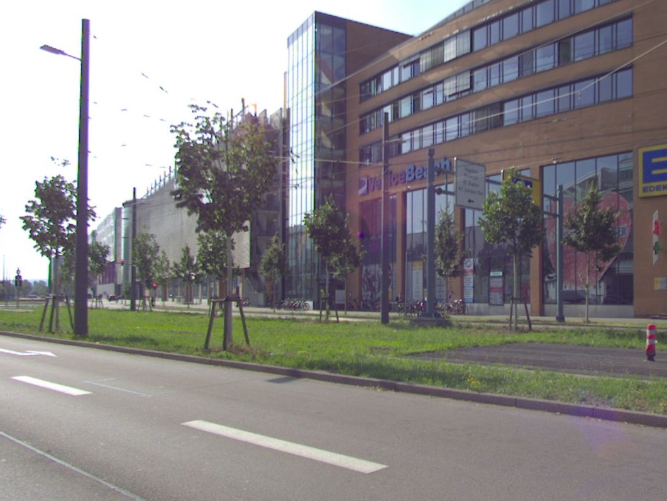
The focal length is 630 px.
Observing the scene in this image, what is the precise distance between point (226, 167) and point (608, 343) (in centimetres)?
1185

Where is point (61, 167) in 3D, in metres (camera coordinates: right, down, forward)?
(-9.53, -2.82, 23.80)

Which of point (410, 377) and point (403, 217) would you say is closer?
point (410, 377)

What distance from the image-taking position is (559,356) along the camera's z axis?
49.0 ft

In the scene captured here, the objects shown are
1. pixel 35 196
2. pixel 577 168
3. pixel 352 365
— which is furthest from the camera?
pixel 577 168

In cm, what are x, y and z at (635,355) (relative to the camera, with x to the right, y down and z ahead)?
(761, 257, 1493)

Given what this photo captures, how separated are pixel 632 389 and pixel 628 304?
38.5 m

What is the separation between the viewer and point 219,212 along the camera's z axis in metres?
15.1

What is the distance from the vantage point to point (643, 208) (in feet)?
121

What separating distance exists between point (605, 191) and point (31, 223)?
1275 inches

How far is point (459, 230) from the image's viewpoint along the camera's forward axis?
161 ft

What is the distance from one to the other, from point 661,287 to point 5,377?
3510 cm

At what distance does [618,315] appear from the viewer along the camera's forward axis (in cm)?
3809

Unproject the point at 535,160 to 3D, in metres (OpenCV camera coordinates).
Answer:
(14.36, -6.19, 43.29)

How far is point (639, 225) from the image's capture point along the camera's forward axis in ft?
122

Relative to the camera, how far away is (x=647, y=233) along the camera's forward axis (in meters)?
36.7

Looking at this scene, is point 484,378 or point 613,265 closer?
point 484,378

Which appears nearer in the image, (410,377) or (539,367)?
(410,377)

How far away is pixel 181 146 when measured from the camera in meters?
14.8

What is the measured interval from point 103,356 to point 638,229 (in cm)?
3288

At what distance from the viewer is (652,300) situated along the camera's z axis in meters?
36.2

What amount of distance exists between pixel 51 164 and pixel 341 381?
17841 mm

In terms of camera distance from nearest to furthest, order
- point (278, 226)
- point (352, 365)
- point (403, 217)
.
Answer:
point (352, 365) < point (403, 217) < point (278, 226)
